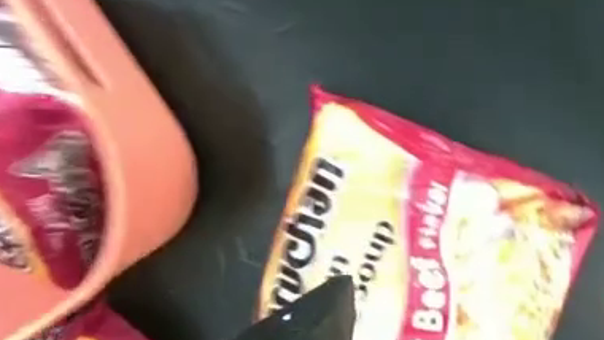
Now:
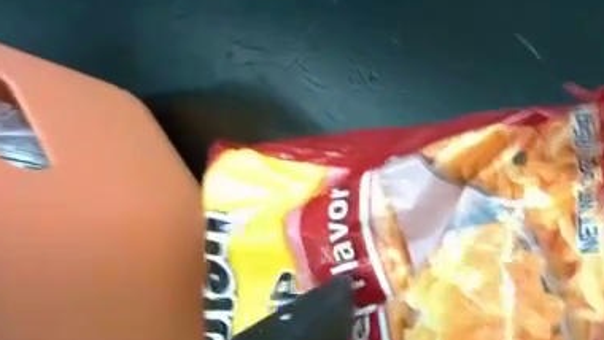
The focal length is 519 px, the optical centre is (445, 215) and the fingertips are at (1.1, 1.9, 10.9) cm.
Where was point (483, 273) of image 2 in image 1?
[510, 271]
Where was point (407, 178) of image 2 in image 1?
[480, 194]
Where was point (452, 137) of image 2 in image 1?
[508, 180]
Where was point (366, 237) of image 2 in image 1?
[447, 219]
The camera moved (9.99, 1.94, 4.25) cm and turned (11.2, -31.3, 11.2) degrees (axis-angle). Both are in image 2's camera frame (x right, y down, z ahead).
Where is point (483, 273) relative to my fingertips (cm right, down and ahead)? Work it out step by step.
In image 1: (510, 271)
Lens distortion: small
Without the rotation = (510, 271) rotated by (-11.2, 31.3, -11.2) degrees = (895, 358)
Parallax in x = 895 - 483 = 412 px
Pixels from centre = 895 - 445 = 450 px
Depth = (focal length * move right - pixels from centre * move ahead) / parallax = (519 * 9.99 - 450 * 4.25) / 412 = (5184.81 - 1912.5) / 412 = 3272.31 / 412 = 7.9 cm
Right of the camera = (x - centre x) * depth / focal length = (483 - 445) * 7.9 / 519 = 0.6 cm
Down from the camera = (y - centre y) * depth / focal length = (273 - 215) * 7.9 / 519 = 0.9 cm
Offset = (right, down, depth) - fingertips = (0.6, 0.9, 7.9) - (1.1, 1.9, 10.9) = (-0.5, -1.0, -3.0) cm
Would the fingertips close on that exact spot? no
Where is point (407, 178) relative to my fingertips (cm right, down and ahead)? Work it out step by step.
In image 1: (480, 194)
Lens distortion: small
Without the rotation = (480, 194) rotated by (-11.2, 31.3, -11.2) degrees = (817, 264)
Parallax in x = 817 - 407 = 410 px
Pixels from centre = 817 - 445 = 372 px
Depth = (focal length * move right - pixels from centre * move ahead) / parallax = (519 * 9.99 - 372 * 4.25) / 410 = (5184.81 - 1581) / 410 = 3603.81 / 410 = 8.8 cm
Right of the camera = (x - centre x) * depth / focal length = (407 - 445) * 8.8 / 519 = -0.6 cm
Down from the camera = (y - centre y) * depth / focal length = (178 - 215) * 8.8 / 519 = -0.6 cm
Offset = (right, down, depth) - fingertips = (-0.6, -0.6, 8.8) - (1.1, 1.9, 10.9) = (-1.7, -2.5, -2.1) cm
Would the fingertips close on that exact spot? no
